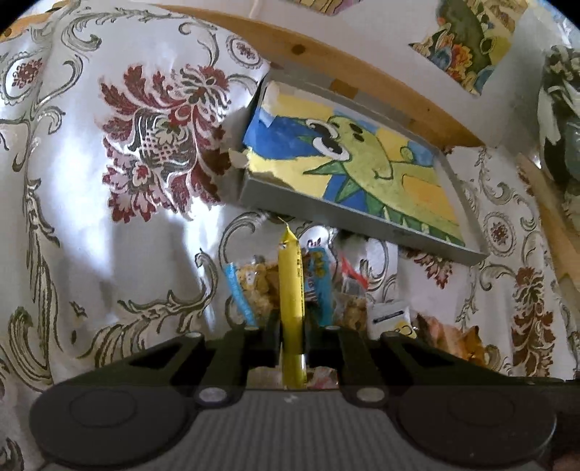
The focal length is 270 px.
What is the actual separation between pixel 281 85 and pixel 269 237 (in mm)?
263

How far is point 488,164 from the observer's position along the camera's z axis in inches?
16.28

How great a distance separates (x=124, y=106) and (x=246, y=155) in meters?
0.119

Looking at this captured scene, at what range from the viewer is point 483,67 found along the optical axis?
1.330ft

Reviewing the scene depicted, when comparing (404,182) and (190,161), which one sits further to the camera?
(404,182)

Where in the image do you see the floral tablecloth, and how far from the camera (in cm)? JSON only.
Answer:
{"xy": [109, 236], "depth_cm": 15.4}

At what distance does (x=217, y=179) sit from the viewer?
0.798 feet

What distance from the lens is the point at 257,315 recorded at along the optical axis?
209 mm

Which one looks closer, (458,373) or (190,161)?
(458,373)

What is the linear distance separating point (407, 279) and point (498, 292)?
0.195 metres

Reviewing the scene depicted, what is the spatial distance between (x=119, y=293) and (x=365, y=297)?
212 millimetres

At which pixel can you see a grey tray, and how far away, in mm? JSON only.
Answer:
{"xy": [348, 217], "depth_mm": 254}

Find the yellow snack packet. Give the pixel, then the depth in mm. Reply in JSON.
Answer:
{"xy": [290, 286], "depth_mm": 133}

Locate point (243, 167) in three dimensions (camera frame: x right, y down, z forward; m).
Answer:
(-0.040, -0.070, 0.212)

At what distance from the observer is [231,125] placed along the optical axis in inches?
9.93

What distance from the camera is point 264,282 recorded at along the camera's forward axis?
8.73 inches

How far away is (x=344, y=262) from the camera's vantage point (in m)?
0.263

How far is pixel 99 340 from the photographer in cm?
11.7

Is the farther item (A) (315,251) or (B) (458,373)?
(A) (315,251)

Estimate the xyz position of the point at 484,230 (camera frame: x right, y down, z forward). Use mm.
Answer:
(339, -37, 386)
